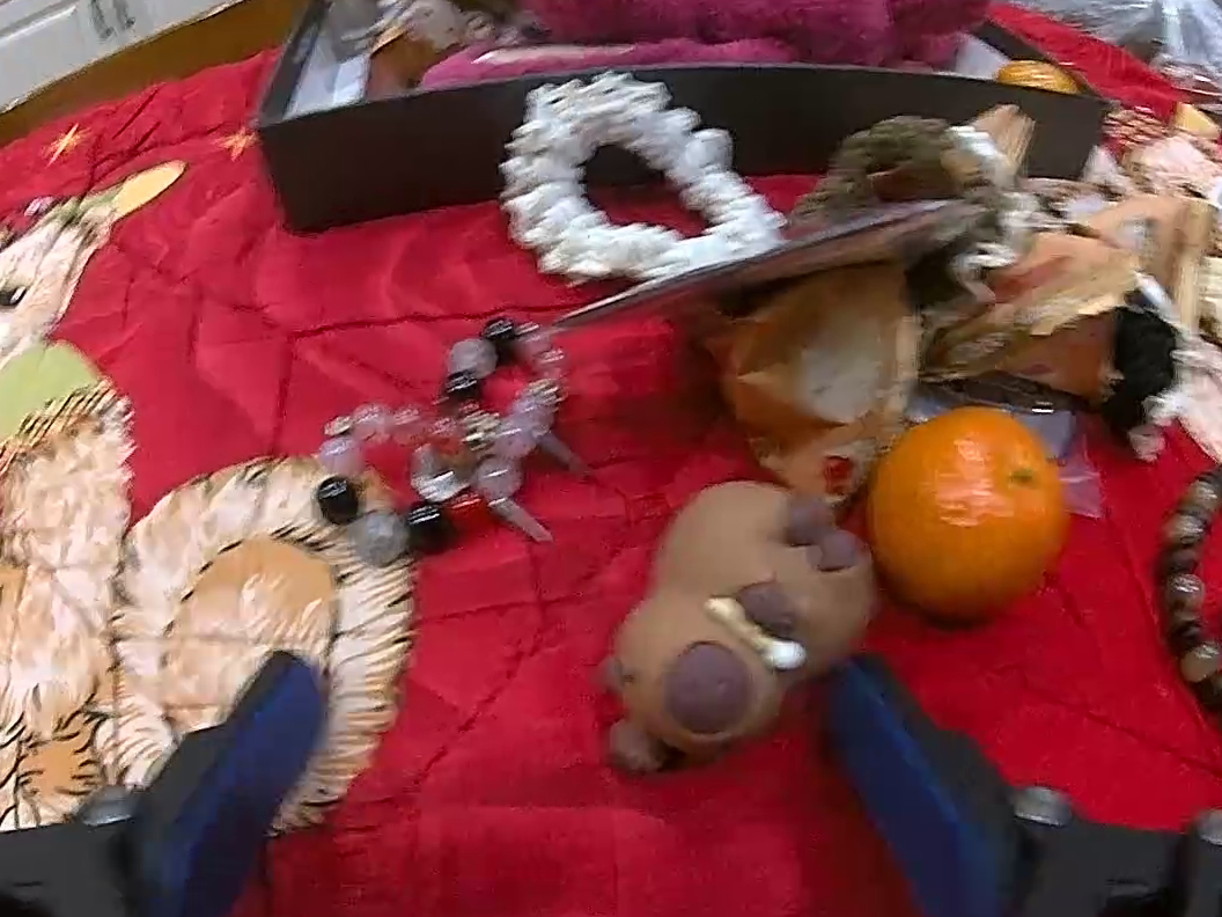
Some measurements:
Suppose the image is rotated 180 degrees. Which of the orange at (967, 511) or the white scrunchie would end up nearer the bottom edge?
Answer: the white scrunchie
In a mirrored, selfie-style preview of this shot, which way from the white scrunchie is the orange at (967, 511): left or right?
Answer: left
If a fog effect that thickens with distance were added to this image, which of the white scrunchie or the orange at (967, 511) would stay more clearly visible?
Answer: the orange
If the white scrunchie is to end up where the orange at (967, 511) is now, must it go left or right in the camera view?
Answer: right
